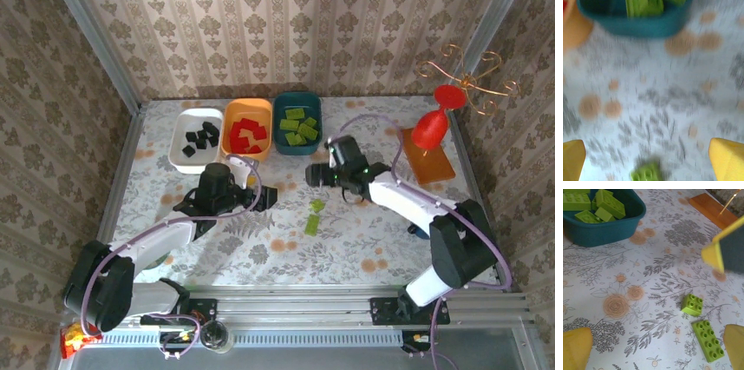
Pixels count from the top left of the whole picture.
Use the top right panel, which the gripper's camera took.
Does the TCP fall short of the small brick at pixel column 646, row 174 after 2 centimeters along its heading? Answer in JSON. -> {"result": true}
